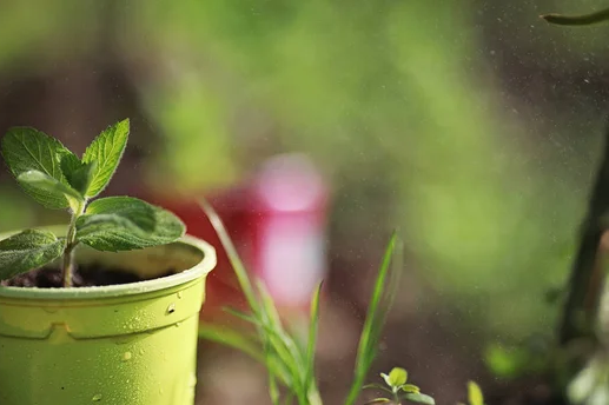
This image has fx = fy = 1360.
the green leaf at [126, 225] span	1 inch
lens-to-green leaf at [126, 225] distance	14 inches
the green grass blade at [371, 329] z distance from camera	16 inches
